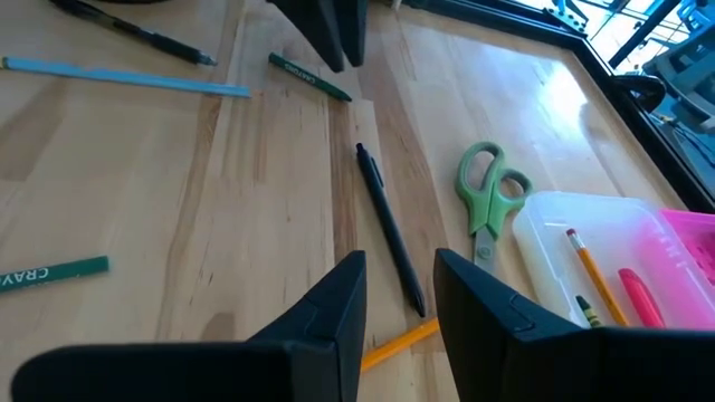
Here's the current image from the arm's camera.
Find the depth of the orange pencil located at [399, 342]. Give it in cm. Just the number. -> 21.3
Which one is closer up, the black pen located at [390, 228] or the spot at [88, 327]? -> spot at [88, 327]
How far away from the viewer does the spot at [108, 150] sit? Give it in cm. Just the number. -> 23.5
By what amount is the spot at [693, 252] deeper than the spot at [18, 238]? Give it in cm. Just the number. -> 16.2
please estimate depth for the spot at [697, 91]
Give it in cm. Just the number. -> 177.1
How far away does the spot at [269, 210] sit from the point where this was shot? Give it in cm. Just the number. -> 24.4
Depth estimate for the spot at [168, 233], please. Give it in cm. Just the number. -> 21.4
